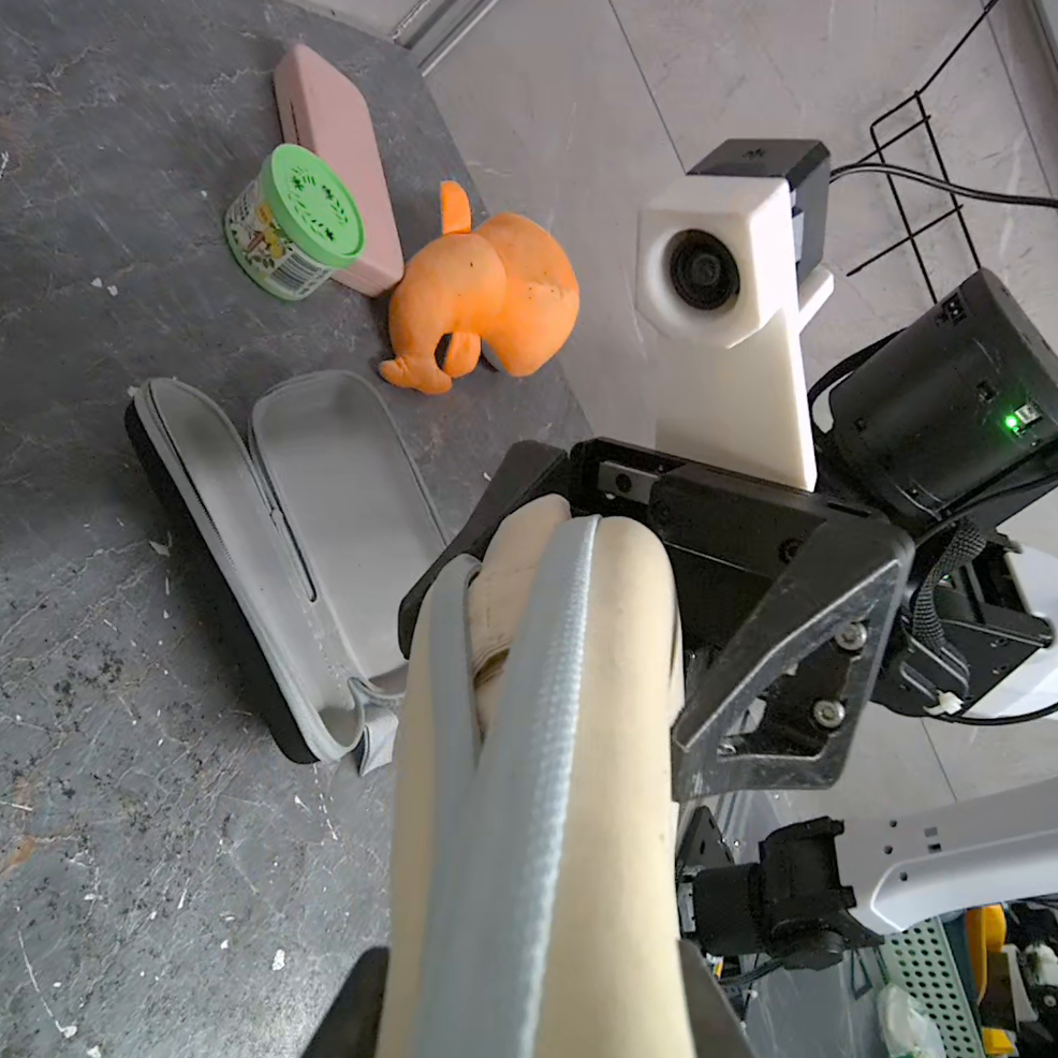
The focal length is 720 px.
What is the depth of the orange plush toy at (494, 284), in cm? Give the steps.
Physical size: about 15.9 cm
Endpoints: (447, 390), (525, 216)
Size in the image = sqrt((525 - 447)^2 + (390 - 216)^2) = 191 px
Distance from the camera = focal length * physical size / size in the image = 720 * 15.9 / 191 = 59.9 cm
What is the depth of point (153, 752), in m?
0.303
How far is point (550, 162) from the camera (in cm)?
75.7
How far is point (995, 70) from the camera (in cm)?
58.5
